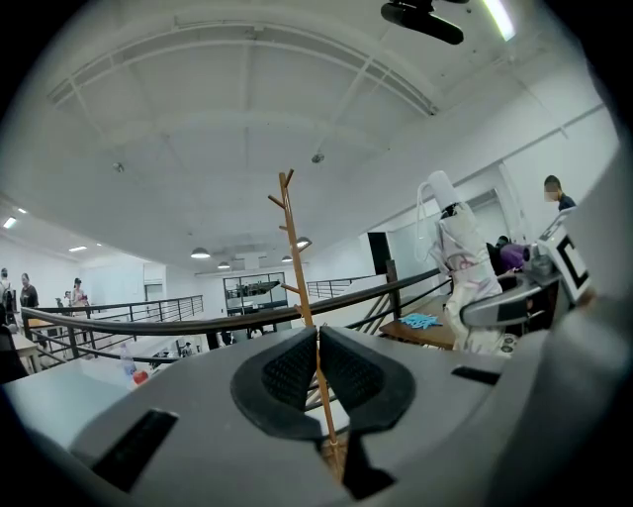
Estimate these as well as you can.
In the real scene, the wooden coat rack @ column 295, row 249 and point column 243, row 305 are separated by 7.00 metres, point to point.
Depth comparison of point column 317, row 124 and the wooden coat rack @ column 295, row 249: the farther is point column 317, row 124.
From where the picture was taken, point column 282, row 312 is about 0.87 metres away.
The distance from point column 261, row 275 to point column 231, row 168 is 5.35 metres.
The estimated distance from point column 282, row 312 to point column 234, row 231 is 4.92 metres.
The offset in depth of point column 234, row 231 relative to point column 352, row 152 is 1.98 metres.
Point column 243, row 305 is at a depth of 6.35 metres.
